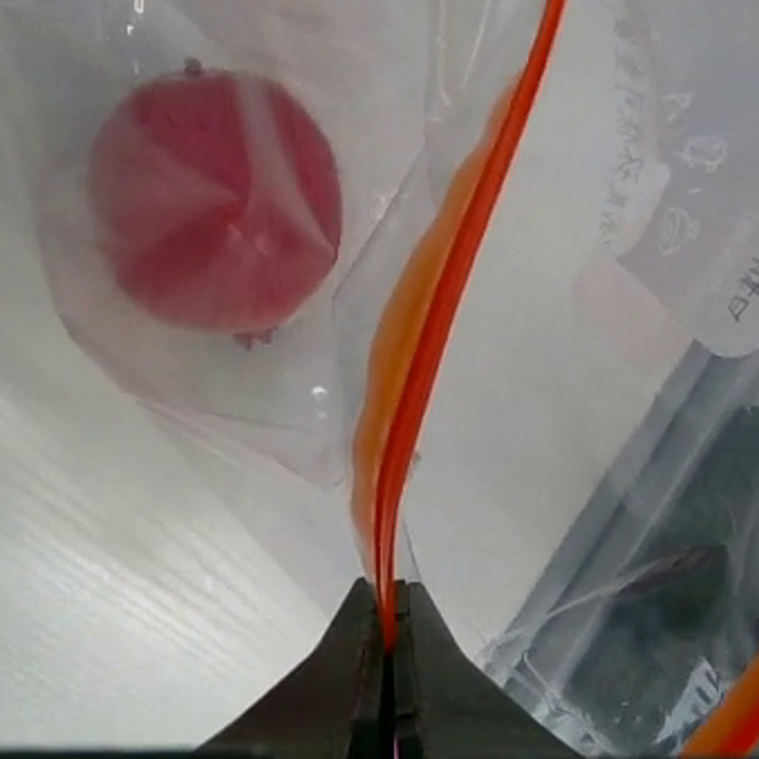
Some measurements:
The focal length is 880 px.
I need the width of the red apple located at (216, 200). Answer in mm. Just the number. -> 83
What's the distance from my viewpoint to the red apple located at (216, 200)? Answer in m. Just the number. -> 0.278
